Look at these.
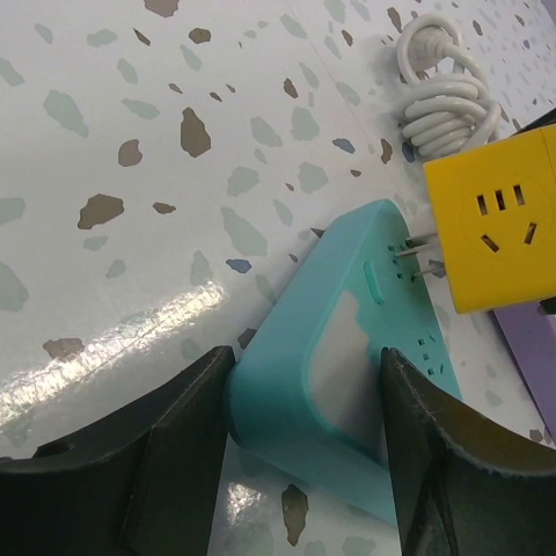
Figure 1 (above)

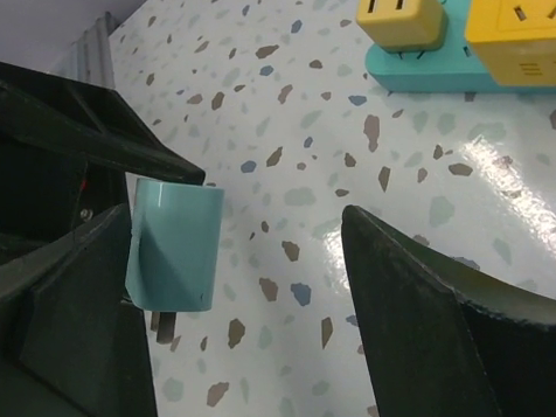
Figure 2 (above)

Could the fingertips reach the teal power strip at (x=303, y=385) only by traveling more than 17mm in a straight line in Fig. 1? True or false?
true
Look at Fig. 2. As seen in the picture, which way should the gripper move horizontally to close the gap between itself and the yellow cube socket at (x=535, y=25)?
right
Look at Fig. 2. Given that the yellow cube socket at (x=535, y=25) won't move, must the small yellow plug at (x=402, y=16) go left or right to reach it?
right
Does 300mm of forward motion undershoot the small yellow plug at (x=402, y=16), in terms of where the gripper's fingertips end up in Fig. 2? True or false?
false
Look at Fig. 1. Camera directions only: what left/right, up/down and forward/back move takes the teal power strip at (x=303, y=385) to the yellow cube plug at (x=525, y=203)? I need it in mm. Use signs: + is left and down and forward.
(-74, -53, 42)
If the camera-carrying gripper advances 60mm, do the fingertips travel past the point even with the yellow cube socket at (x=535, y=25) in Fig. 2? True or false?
false
